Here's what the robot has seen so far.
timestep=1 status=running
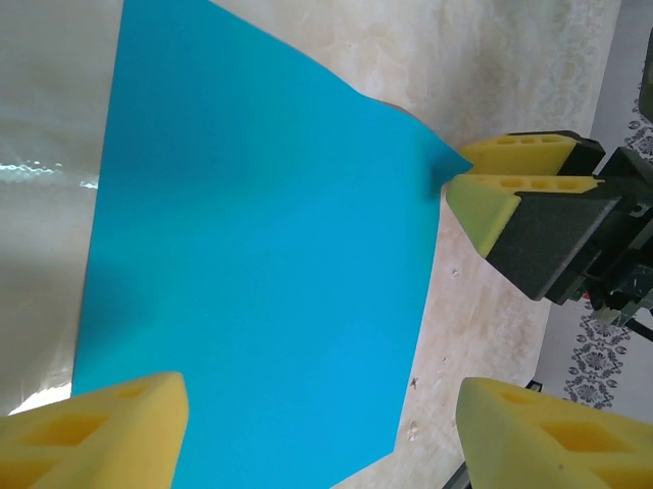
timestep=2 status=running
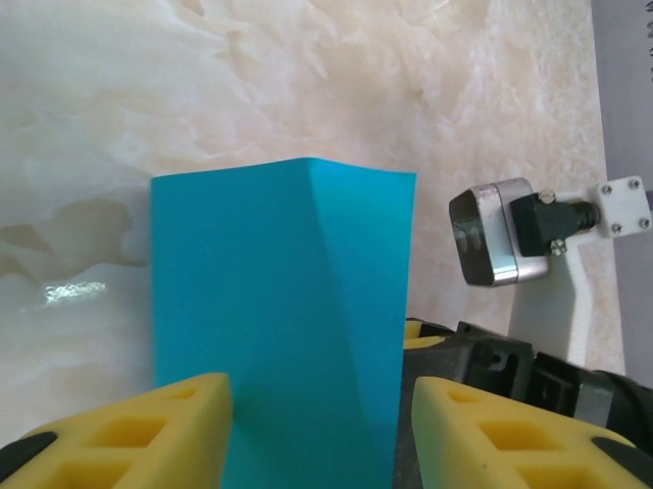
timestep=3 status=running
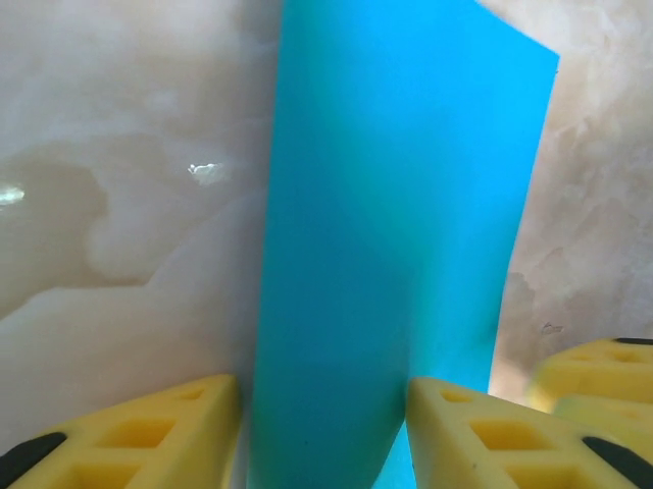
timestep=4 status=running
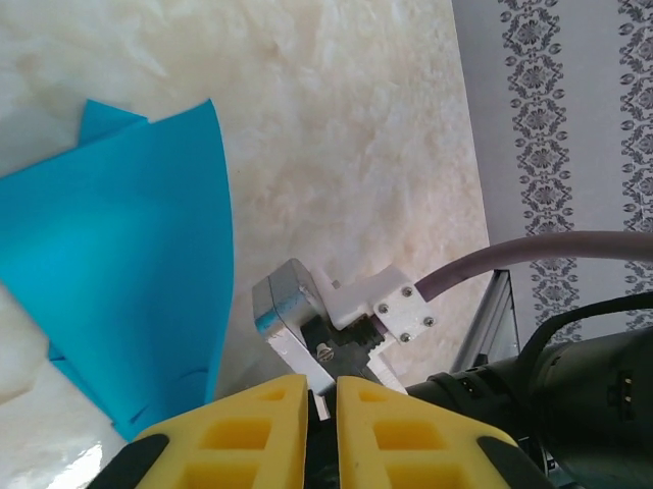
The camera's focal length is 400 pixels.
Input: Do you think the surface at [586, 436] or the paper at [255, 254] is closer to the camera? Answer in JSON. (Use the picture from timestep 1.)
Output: {"estimate": "surface at [586, 436]"}
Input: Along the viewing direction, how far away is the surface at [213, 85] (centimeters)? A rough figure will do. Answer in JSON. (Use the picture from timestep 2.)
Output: {"estimate_cm": 17}
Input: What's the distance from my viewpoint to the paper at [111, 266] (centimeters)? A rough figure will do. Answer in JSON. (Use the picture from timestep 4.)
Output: {"estimate_cm": 16}
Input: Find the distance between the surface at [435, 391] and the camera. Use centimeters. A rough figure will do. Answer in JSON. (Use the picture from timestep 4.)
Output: {"estimate_cm": 17}
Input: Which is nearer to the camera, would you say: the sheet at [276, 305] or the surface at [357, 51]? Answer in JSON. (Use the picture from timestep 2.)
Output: {"estimate": "sheet at [276, 305]"}
